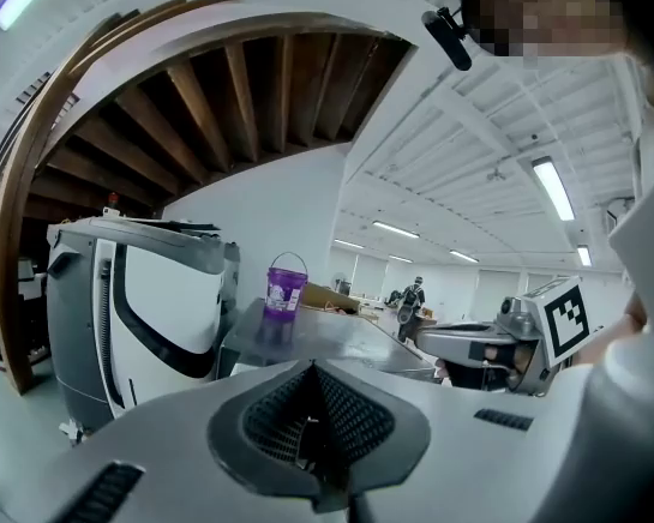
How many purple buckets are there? Just one.
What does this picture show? A large white indoor space with a purple bucket on a metal surface, grey and white machines on either side, a wooden staircase overhead, and part of a person at the right.
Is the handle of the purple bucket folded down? No, it is standing up.
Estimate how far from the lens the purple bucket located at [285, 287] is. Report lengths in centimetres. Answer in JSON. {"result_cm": 64}
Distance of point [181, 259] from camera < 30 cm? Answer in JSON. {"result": false}
